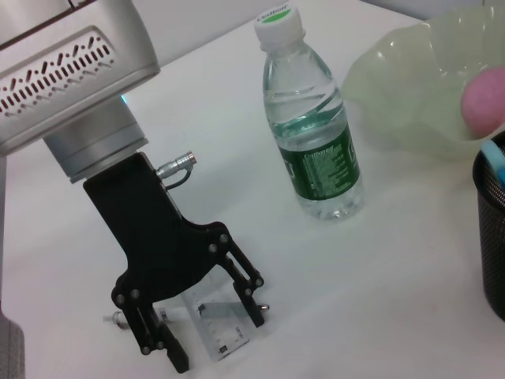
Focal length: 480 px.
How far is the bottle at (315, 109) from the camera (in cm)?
36.2
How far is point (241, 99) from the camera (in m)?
0.640
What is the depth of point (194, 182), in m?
0.532
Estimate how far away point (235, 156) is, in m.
0.544
